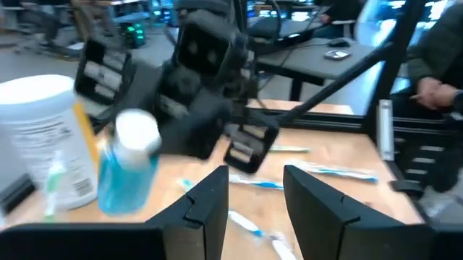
1. Suppose the toothbrush at [235, 179] slid a tiny bit right within the picture. Would its on-screen distance from the white cap at [137, 136] grow?
yes
2. If the camera moved only as far as the white cap at [137, 136] is away, would it still fall short of the toothbrush at [235, 179]?
yes
3. Moving at the same steady speed straight from the camera, which could the gripper reach first, the white cap at [137, 136] or the toothbrush at [235, 179]?
the white cap
